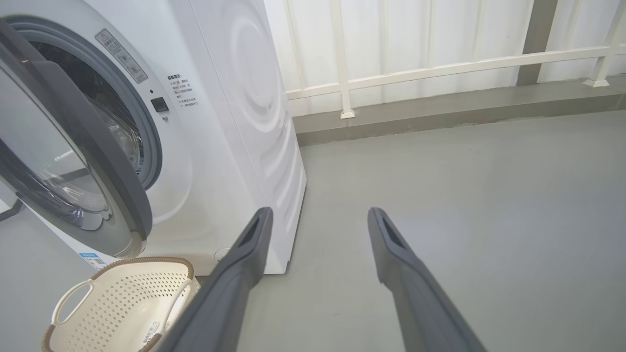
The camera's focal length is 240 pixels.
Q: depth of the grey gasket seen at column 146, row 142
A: Somewhere near 39.8 centimetres.
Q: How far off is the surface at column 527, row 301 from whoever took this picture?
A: The camera is 38.6 centimetres from the surface at column 527, row 301.
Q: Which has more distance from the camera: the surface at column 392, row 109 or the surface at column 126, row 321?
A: The more distant is the surface at column 392, row 109.
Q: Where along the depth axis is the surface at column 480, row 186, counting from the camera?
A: Roughly 65.4 centimetres from the viewpoint.
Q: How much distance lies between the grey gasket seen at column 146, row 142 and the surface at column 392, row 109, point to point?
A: Straight line: 97.5 centimetres.
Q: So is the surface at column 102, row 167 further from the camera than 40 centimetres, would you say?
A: No.
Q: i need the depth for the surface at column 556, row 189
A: It's about 57.2 centimetres away.
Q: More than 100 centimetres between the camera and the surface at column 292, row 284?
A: No.
